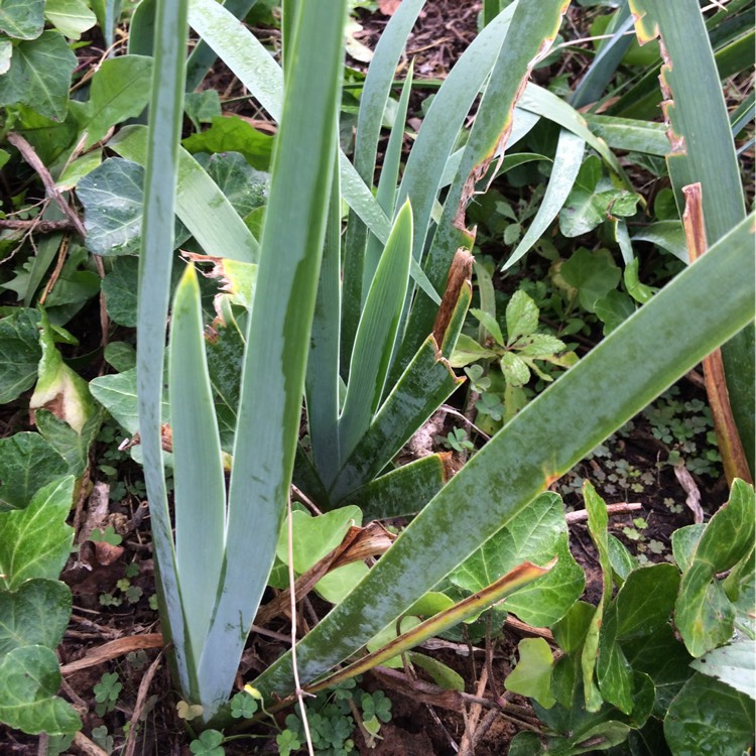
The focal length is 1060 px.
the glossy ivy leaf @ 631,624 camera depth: 0.53 metres
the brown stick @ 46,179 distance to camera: 0.69 metres
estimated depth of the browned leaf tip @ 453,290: 0.55 metres
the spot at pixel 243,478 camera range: 0.42 metres
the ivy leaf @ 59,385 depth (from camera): 0.63 metres
